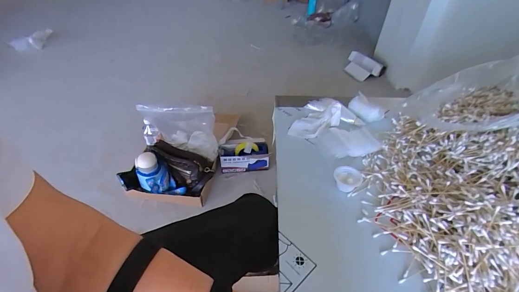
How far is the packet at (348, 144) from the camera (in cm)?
61.9
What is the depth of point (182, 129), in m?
1.027
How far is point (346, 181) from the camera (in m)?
0.522
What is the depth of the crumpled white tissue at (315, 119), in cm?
66.3
